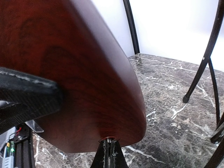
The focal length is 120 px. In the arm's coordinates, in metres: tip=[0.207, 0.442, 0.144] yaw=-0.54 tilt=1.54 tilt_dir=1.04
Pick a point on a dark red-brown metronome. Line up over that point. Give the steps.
Dark red-brown metronome: pixel (70, 70)
Where the gripper would land: (109, 145)
Offset right in the image ≈ 0.000 m
Offset up in the image ≈ -0.014 m (measured parallel to the ground, though from here the point appears above the landing spot)
Image right, in the arm's axes = (cos(yaw), sin(yaw)) = (cos(-0.54), sin(-0.54)) = (0.858, -0.514)
Image up, in the arm's axes = (-sin(yaw), cos(yaw)) = (0.514, 0.858)
Move = offset right × image right + offset up × image up = 0.000 × (0.858, -0.514) + (-0.014) × (0.514, 0.858) = (-0.007, -0.012) m
Goal = tip + move = (0.207, 0.442) + (-0.007, -0.012) = (0.200, 0.430) m
Length of the move = √((-0.007)² + (-0.012)²) = 0.014 m
Already lined up (within 0.02 m)? 0.014 < 0.02, so yes
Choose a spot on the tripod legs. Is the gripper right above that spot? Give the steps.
Tripod legs: pixel (206, 59)
Where the gripper would land: (109, 145)
Offset right in the image ≈ 0.183 m
Offset up in the image ≈ 0.106 m
Image right, in the arm's axes = (cos(yaw), sin(yaw)) = (cos(-0.54), sin(-0.54)) = (0.858, -0.514)
Image up, in the arm's axes = (-sin(yaw), cos(yaw)) = (0.514, 0.858)
Move = offset right × image right + offset up × image up = 0.183 × (0.858, -0.514) + 0.106 × (0.514, 0.858) = (0.211, -0.003) m
Goal = tip + move = (0.207, 0.442) + (0.211, -0.003) = (0.418, 0.439) m
Length of the move = √(0.211² + (-0.003)²) = 0.211 m
Lined up (within 0.02 m)? 0.211 ≥ 0.02, so no
